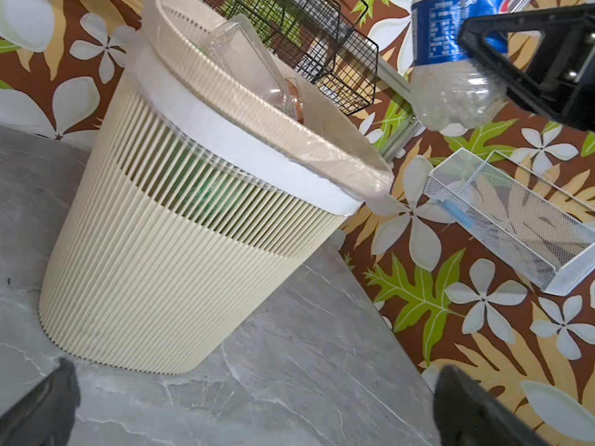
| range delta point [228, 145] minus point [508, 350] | -543 mm |
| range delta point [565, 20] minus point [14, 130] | -253 mm |
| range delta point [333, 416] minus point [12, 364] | 237 mm |
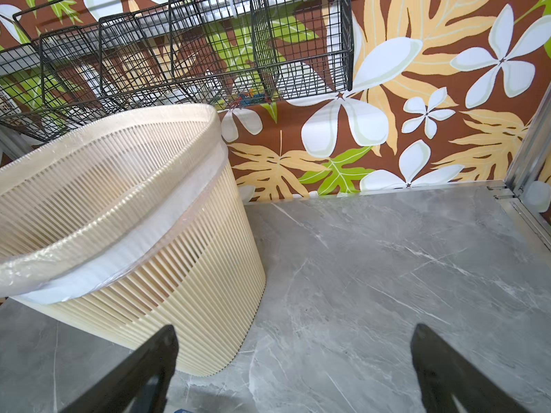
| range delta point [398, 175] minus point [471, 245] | 145 mm |
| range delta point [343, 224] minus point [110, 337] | 259 mm |
